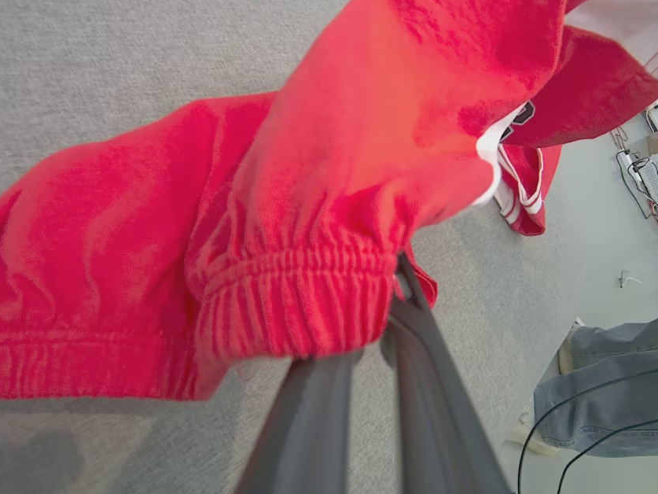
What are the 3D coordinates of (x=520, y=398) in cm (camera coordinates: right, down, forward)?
(16.0, 12.7, 31.1)

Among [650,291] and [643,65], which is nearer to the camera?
[643,65]

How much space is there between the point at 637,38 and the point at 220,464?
0.260m

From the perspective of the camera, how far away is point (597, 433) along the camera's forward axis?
24.28 inches

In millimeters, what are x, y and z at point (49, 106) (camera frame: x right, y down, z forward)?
(-110, -55, 153)

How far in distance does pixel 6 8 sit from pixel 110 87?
0.161 ft

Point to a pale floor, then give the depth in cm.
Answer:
[612, 275], 136.3 cm

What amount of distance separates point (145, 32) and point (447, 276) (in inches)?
9.30

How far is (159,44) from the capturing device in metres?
0.193

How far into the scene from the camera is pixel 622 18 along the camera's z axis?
0.158 metres

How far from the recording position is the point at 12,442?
0.119 metres

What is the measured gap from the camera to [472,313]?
285mm

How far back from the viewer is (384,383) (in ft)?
0.698

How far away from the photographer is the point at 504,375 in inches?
11.72

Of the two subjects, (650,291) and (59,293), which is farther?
(650,291)

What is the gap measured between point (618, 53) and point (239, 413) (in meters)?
0.241

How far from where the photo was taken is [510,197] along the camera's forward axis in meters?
0.339
